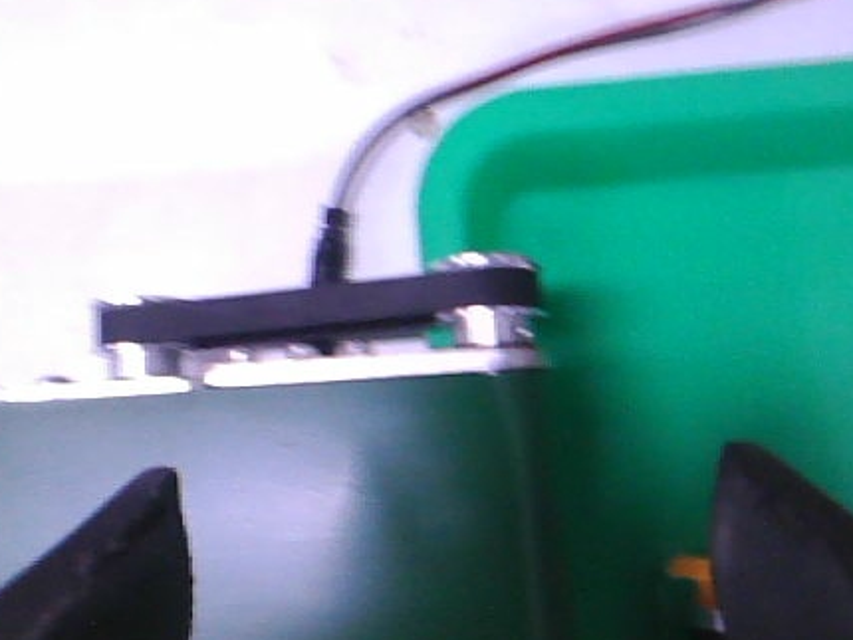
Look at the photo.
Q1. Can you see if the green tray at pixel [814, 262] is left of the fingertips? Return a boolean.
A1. false

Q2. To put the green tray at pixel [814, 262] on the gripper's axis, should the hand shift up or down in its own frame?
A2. down

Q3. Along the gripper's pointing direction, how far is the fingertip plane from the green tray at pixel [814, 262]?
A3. about 16.3 centimeters

